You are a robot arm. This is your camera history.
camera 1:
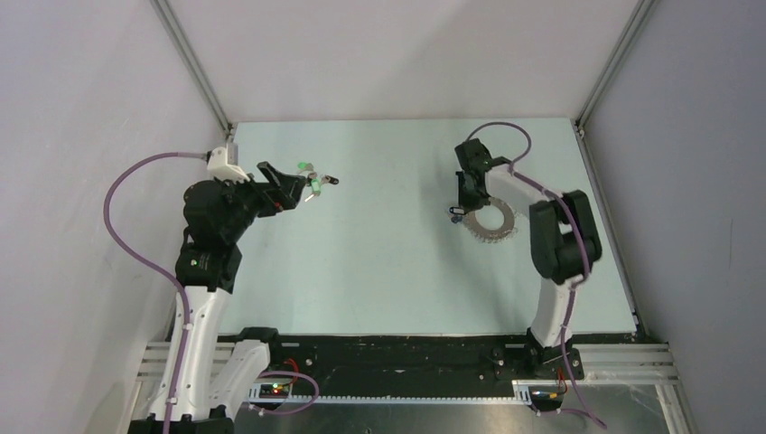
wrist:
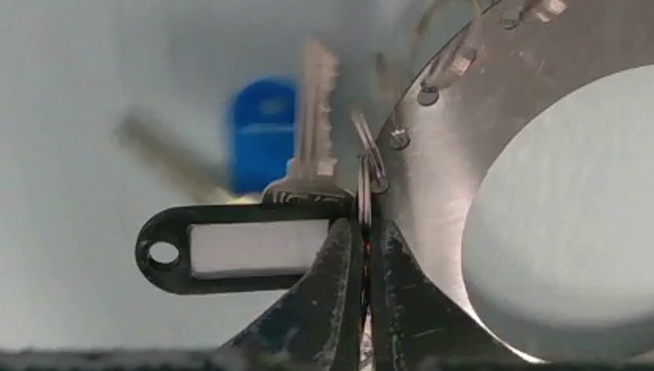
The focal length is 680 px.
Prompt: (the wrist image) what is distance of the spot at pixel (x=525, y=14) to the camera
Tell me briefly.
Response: 14.9 cm, roughly.

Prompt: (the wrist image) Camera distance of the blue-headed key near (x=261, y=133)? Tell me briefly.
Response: Around 16.4 cm.

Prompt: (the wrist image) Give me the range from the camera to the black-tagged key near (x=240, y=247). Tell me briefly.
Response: 15.0 cm from the camera.

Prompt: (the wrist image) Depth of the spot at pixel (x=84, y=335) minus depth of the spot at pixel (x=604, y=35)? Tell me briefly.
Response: 5.2 cm more distance.

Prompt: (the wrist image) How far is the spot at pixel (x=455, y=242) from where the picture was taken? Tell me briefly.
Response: Approximately 17.9 cm.

